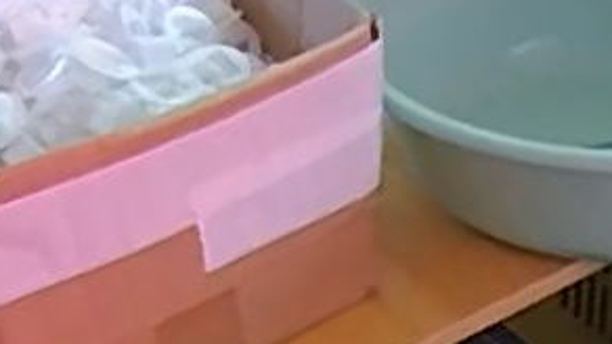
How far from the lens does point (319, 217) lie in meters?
0.559

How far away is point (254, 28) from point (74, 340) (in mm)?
217

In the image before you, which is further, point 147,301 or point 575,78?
point 575,78

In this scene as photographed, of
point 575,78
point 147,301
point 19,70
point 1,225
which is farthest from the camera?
point 575,78

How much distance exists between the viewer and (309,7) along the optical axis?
0.616 meters

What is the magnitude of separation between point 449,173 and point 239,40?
0.132 m

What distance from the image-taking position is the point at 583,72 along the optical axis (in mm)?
755

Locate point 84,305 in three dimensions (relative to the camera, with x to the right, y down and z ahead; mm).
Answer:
(-91, 55, 502)

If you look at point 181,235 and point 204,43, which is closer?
point 181,235

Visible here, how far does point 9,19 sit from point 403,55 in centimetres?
27.2

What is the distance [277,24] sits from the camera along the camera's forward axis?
639mm

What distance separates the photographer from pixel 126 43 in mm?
587

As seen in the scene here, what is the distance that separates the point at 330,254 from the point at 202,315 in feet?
0.239

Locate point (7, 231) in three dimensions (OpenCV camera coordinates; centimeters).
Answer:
(-11.5, 2.3, 47.0)

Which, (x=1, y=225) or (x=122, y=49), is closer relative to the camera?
(x=1, y=225)

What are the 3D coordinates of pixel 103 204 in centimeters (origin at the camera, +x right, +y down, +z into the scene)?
(-8.0, 1.3, 48.3)

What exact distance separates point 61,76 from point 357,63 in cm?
13.5

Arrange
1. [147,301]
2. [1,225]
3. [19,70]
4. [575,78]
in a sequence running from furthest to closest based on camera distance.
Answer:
[575,78]
[19,70]
[147,301]
[1,225]

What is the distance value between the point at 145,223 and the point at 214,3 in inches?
6.94

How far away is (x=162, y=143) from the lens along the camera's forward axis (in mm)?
484

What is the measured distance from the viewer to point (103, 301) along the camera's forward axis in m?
0.505

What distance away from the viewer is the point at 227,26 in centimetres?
62.8

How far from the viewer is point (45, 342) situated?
501 millimetres
